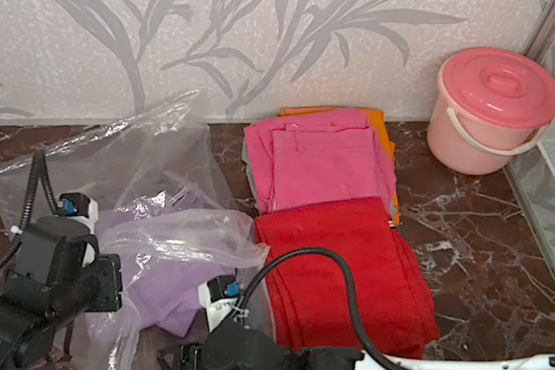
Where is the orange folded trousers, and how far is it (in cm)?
(382, 133), 114.6 cm
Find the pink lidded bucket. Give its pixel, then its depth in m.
(475, 132), 1.026 m
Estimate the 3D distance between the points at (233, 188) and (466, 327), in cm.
48.4
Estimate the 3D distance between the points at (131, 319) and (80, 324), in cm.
14.4
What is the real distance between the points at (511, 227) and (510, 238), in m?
0.029
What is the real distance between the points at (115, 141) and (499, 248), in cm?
77.7
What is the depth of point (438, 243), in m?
1.036
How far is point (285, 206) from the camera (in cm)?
101.1
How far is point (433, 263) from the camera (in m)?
1.010
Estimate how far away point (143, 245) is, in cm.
74.8
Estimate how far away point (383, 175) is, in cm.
104.1
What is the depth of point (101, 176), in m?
1.067
